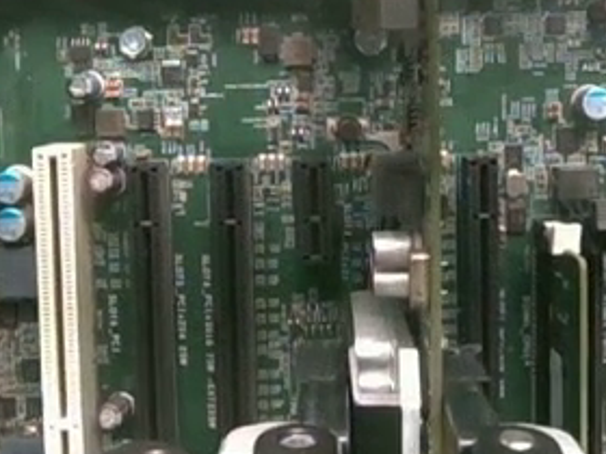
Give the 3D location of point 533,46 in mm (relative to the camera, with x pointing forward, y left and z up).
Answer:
(208, -58, 45)

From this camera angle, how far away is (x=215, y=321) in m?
0.22

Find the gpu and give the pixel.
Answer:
(390,407)

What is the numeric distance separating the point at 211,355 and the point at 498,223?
79mm

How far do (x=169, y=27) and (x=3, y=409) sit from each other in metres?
0.11

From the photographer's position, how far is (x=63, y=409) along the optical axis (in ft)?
0.70

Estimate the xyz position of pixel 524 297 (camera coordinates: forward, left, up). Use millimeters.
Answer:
(218, -57, -18)

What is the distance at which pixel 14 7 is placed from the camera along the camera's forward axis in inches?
8.23

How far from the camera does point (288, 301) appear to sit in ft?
0.72

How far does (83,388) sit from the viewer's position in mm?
214

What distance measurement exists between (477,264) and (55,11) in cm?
12.2

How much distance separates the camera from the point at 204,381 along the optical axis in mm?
223

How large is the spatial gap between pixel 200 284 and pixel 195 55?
58mm

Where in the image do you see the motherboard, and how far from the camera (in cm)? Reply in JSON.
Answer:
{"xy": [236, 83], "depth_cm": 21.1}

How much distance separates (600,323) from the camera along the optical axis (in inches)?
8.54

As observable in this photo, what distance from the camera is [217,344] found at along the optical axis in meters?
0.22
